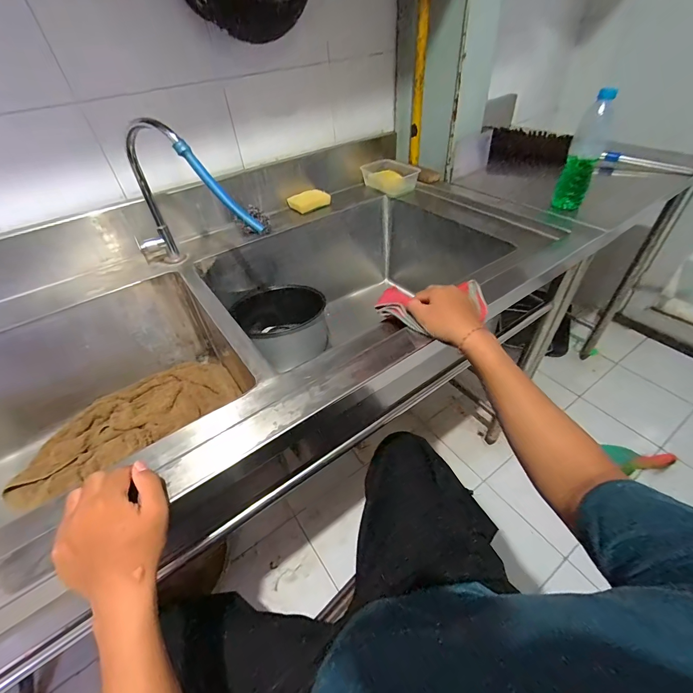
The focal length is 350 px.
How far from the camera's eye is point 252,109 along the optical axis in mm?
878

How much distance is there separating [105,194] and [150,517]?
2.546ft

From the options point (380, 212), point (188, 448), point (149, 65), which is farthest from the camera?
point (380, 212)

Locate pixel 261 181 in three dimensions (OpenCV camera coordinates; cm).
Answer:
(-22.6, -44.1, 92.7)

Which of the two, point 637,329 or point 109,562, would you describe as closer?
point 109,562

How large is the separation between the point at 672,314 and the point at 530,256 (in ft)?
4.457

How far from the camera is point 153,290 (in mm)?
784

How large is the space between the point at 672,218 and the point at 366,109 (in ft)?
3.553

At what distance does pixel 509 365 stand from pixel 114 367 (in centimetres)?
86.3

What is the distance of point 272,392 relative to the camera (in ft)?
1.638

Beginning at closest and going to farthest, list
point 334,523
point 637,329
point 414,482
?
1. point 414,482
2. point 334,523
3. point 637,329

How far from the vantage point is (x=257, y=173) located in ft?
2.992

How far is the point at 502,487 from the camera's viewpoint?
1245 mm

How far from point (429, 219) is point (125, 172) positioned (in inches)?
30.78

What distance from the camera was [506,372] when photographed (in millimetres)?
471

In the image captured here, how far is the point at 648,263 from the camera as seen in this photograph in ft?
4.870

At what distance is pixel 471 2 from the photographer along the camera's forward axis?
0.801 meters

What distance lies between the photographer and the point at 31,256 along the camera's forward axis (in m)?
0.700

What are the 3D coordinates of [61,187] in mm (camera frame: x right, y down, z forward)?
(-626, -348, 761)

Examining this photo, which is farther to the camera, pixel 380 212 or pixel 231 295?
pixel 380 212

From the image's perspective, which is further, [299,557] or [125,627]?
[299,557]

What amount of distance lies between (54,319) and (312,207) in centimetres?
65.9

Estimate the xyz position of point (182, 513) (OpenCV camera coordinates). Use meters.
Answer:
(-0.282, 0.287, 0.597)
